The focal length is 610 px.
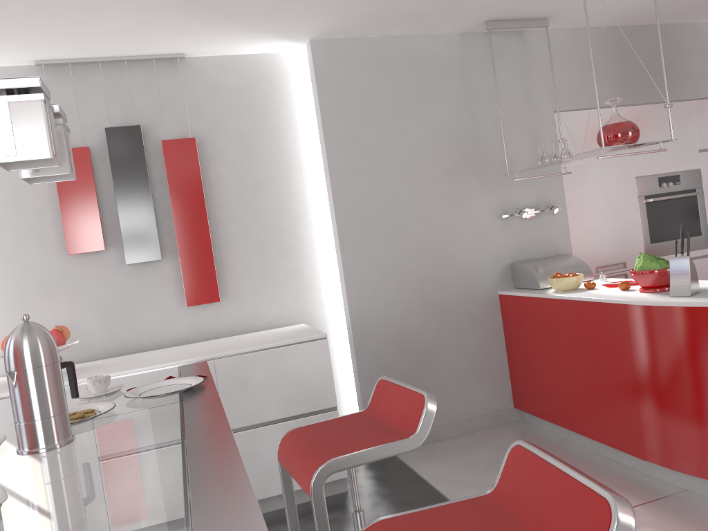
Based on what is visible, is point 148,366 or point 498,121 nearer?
point 148,366

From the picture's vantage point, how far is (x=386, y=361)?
3864 mm

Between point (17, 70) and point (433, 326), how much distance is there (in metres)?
2.89

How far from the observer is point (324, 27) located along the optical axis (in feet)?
11.7

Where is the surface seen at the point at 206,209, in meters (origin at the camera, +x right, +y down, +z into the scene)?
(-0.89, -0.34, 3.70)

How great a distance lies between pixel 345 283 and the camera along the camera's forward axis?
3789 millimetres

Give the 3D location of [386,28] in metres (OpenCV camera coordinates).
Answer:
(0.20, -1.44, 3.73)

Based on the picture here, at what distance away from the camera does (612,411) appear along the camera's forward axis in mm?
3151

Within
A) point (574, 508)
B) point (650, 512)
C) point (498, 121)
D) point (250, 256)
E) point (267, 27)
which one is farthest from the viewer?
point (498, 121)

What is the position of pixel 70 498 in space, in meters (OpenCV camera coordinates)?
(-0.45, 0.37, 0.97)

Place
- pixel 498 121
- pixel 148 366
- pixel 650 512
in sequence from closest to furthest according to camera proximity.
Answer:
pixel 650 512, pixel 148 366, pixel 498 121

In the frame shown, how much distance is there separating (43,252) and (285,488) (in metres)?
2.26

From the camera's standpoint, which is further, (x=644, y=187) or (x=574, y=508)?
(x=644, y=187)

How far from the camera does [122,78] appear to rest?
143 inches

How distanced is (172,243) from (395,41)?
188 cm

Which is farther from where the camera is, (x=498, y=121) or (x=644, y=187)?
(x=644, y=187)

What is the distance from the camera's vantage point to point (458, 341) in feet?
13.1

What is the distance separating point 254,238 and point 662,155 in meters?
3.01

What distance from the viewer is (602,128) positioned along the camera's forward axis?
3.23 m

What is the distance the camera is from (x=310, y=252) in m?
3.94

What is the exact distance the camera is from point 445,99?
399 centimetres

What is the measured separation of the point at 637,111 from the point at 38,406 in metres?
4.37

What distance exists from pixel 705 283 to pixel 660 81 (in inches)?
79.7
